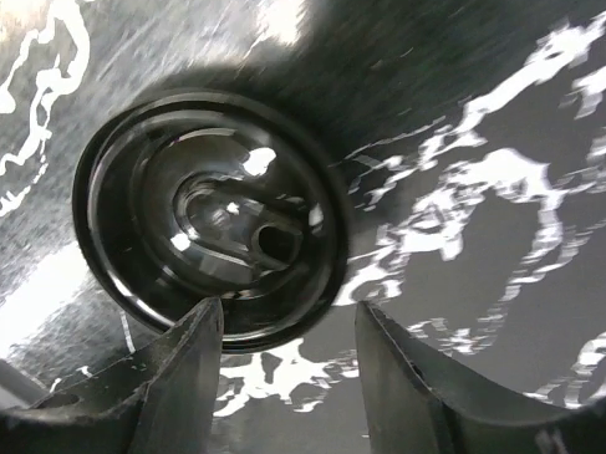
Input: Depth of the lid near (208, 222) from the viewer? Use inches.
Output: 6.7 inches
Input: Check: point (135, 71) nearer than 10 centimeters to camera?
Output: no
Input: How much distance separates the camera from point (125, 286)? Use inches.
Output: 6.8 inches
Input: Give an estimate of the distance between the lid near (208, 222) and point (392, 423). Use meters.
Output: 0.101 meters
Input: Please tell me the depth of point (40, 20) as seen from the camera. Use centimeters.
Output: 14.8 centimeters
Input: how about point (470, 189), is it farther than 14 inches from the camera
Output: no
